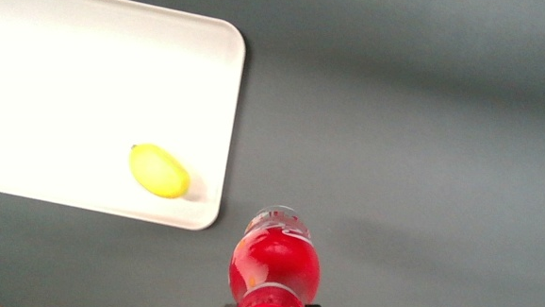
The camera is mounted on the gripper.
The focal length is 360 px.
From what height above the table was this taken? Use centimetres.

The camera is at 48.0 cm.

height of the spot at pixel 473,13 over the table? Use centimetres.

It's 0.0 cm up.

